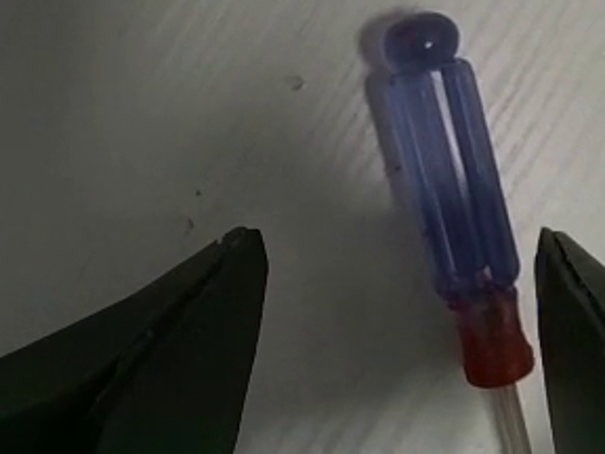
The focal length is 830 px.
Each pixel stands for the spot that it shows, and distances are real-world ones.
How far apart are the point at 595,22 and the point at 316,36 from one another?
0.192ft

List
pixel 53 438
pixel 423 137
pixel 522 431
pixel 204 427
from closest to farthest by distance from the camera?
pixel 53 438
pixel 204 427
pixel 423 137
pixel 522 431

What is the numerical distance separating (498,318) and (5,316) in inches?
3.61

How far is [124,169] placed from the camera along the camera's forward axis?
0.519 feet

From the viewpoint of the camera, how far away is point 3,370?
0.09 metres

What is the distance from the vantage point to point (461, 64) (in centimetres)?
15.2

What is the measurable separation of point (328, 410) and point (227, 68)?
7.1 centimetres

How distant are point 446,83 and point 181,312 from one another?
0.07 m

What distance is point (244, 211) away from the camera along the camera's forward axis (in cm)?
16.2

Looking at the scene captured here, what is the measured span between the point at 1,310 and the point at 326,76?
73 mm

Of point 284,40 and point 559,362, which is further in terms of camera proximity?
point 284,40

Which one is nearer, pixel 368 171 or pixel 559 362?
pixel 559 362

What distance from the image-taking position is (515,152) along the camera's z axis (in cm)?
16.5

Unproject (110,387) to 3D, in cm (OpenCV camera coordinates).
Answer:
(-1.9, 1.6, 8.7)

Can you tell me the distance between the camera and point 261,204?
0.16 m

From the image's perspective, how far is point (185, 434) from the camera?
111mm

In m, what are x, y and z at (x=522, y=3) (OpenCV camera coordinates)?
(0.044, -0.045, 0.160)

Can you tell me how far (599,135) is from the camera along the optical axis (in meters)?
0.17

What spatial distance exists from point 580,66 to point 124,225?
0.10m

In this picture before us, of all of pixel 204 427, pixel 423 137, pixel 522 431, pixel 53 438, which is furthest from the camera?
pixel 522 431

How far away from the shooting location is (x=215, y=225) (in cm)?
16.2

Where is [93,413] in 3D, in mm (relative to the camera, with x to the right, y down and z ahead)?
(-19, 17, 83)

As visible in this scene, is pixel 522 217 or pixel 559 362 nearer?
pixel 559 362
